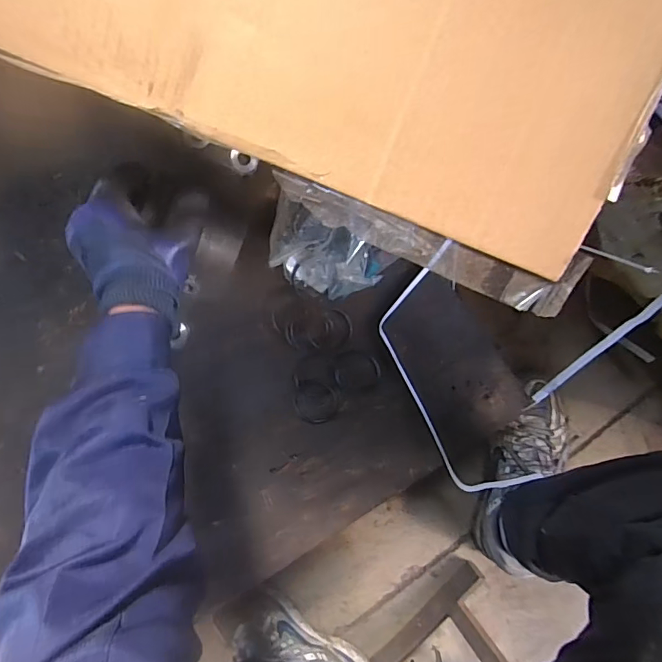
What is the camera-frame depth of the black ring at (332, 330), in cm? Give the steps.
Edges: (332, 308), (332, 351)
Physical span across the view ≈ 4.9 cm
Span in pixels = 351 − 308 = 43 px
Focal length ≈ 460 px
Depth = focal length × physical span / span in pixels = 460 × 4.9 / 43 = 52.4 cm
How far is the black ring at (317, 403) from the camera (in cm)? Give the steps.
Edges: (314, 378), (314, 424)
Physical span across the view ≈ 5.4 cm
Span in pixels = 424 − 378 = 46 px
Depth = focal length × physical span / span in pixels = 460 × 5.4 / 46 = 54.0 cm
